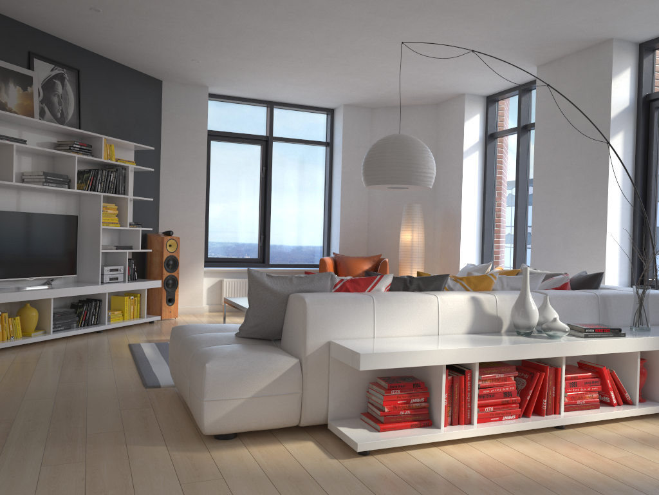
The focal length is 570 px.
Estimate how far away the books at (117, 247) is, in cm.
639.4
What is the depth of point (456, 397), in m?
3.038
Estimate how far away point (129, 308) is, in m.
6.415
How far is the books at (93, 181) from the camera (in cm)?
602.3
